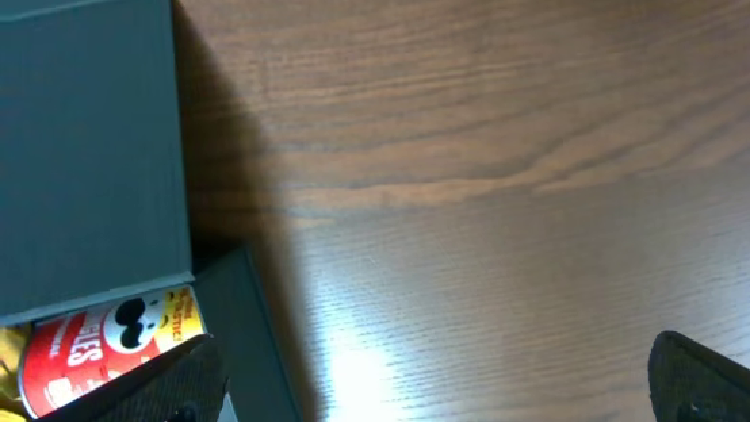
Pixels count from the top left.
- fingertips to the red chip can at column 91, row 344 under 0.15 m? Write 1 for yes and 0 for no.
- 0
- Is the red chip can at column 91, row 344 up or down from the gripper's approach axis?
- down
